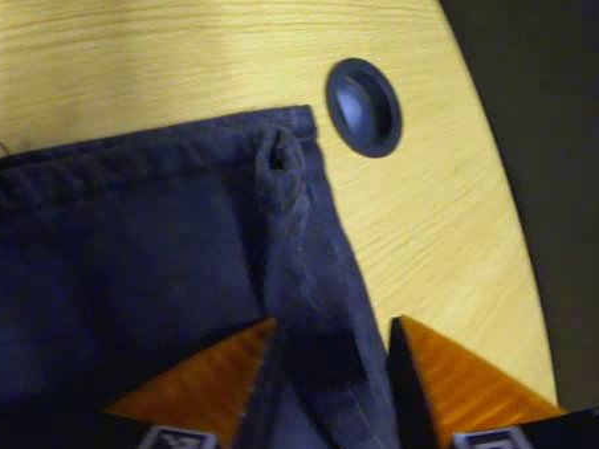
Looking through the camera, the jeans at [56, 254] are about 126 millimetres away.
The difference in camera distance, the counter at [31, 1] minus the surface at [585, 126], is -103 millimetres.
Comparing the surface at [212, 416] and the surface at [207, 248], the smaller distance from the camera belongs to the surface at [212, 416].
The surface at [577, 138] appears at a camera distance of 243 millimetres.
